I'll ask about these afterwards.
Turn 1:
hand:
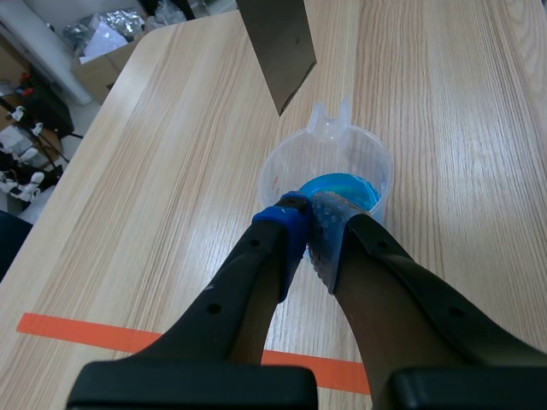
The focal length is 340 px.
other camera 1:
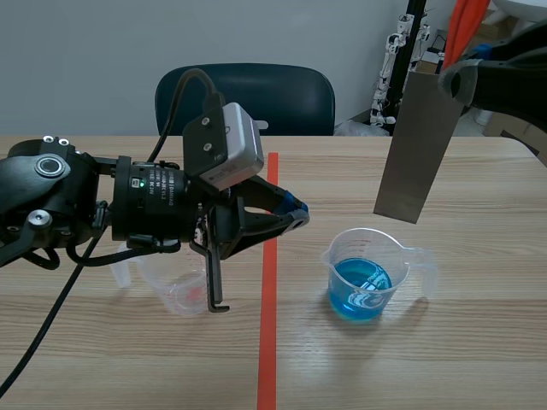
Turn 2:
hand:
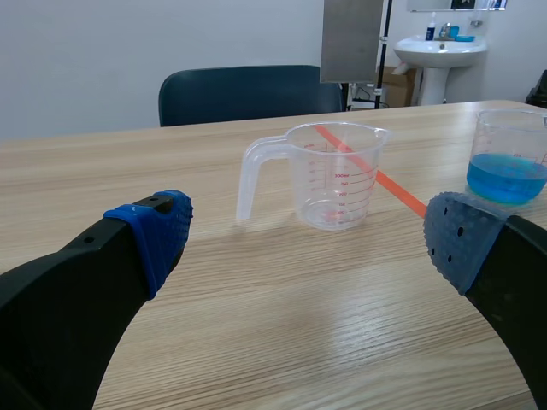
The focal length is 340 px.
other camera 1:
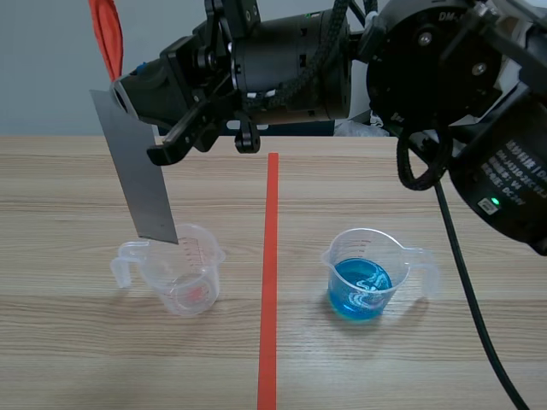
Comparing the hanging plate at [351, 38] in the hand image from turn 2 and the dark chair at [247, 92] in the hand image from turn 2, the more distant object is the dark chair.
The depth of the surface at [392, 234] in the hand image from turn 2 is 334 mm.
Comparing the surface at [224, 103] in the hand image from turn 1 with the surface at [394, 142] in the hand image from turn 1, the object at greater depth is the surface at [224, 103] in the hand image from turn 1.
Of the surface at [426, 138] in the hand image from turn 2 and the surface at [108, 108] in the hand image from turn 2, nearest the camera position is the surface at [426, 138] in the hand image from turn 2.
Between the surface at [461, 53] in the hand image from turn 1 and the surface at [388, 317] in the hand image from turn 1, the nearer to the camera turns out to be the surface at [388, 317] in the hand image from turn 1.
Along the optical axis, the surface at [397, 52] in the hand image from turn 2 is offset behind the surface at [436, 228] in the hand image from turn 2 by 2091 mm.
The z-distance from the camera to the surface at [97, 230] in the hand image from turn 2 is 85 mm.
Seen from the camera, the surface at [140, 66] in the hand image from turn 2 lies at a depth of 1011 mm.
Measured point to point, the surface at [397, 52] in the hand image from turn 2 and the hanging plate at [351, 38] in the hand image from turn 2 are 2250 mm apart.
